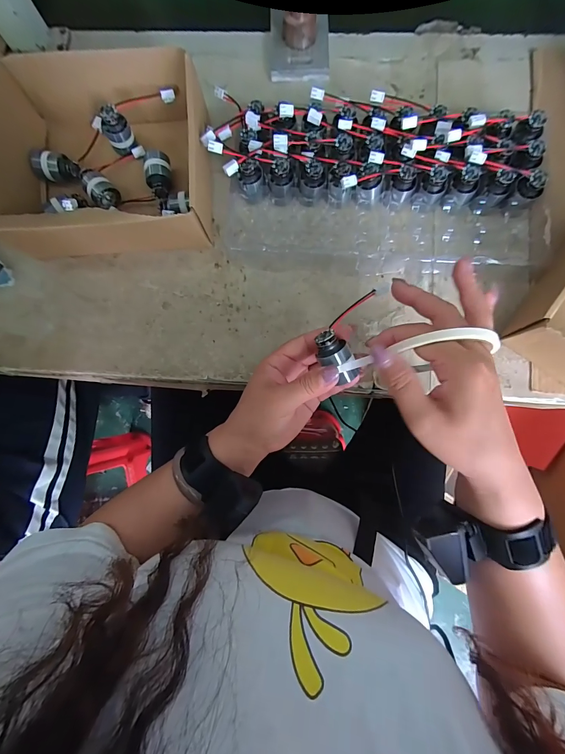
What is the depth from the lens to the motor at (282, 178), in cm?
34.9
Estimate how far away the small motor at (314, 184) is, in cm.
34.9
